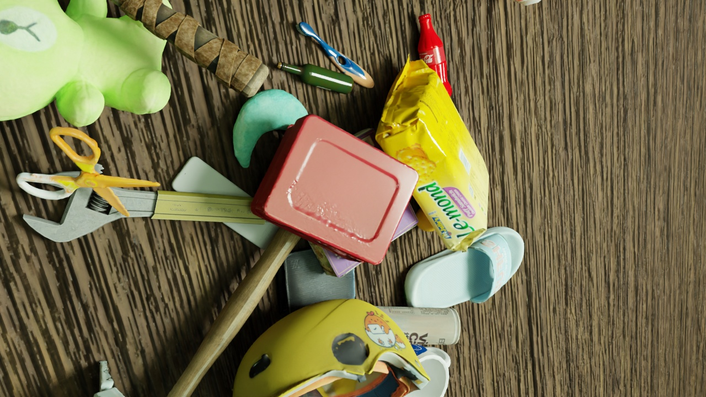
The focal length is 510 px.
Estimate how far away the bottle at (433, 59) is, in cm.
72.2
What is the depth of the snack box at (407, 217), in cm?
66.4
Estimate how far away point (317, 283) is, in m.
0.67
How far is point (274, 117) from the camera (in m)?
0.59
